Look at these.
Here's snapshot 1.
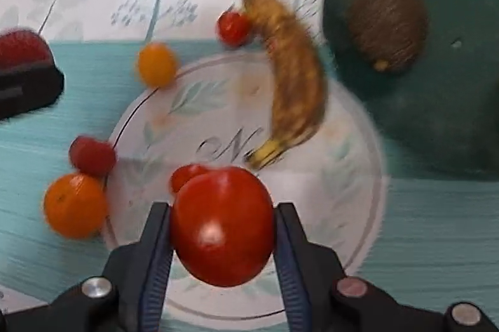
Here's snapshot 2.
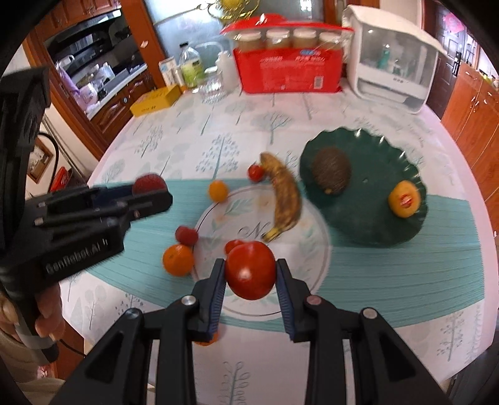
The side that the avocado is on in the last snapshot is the right.
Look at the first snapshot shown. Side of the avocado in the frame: right.
